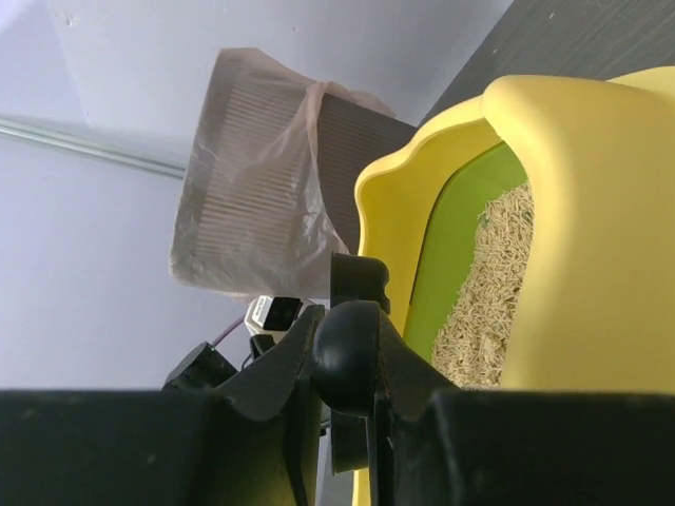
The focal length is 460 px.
farther from lens, the spot at pixel (424, 235) or the spot at pixel (56, 288) = spot at pixel (56, 288)
measured depth of the spot at pixel (507, 271) (inches) = 14.0
the spot at pixel (560, 92) range from camera (inches) = 6.5
which farther the spot at pixel (392, 40) vs the spot at pixel (98, 169) = spot at pixel (98, 169)
